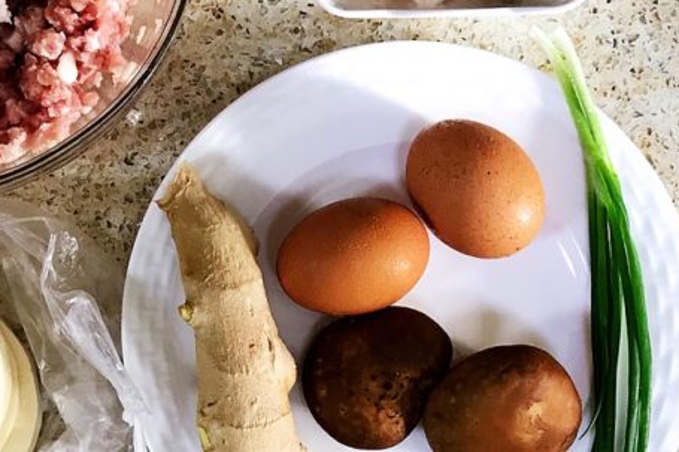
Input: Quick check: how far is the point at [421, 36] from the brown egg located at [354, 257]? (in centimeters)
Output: Roughly 9.7 centimeters
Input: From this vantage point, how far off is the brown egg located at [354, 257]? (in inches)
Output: Roughly 23.8 inches
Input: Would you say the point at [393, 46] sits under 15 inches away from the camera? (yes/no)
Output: No
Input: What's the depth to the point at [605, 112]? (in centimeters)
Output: Roughly 65.3 centimeters
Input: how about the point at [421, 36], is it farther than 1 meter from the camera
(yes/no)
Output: No
